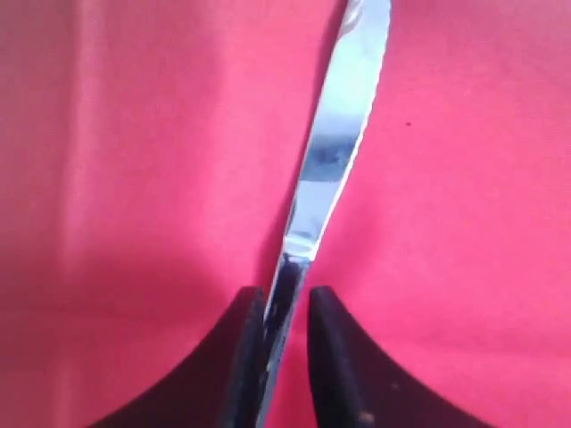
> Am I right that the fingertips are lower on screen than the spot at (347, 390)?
No
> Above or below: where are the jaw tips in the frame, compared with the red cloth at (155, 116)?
Below
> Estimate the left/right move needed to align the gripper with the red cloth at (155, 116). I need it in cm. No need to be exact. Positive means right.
-4
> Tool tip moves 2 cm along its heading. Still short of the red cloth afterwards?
Yes
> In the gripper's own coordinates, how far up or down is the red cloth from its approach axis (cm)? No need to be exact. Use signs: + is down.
-5
